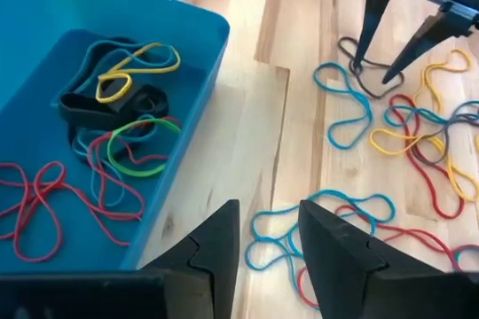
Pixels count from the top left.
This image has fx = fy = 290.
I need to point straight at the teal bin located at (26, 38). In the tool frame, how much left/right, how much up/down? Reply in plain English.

The alignment correction needed for the teal bin located at (26, 38) in gripper coordinates is 212 millimeters left and 73 millimeters up.

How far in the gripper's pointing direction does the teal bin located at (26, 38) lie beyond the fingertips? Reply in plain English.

The approach-axis offset between the TCP and the teal bin located at (26, 38) is 188 millimeters.

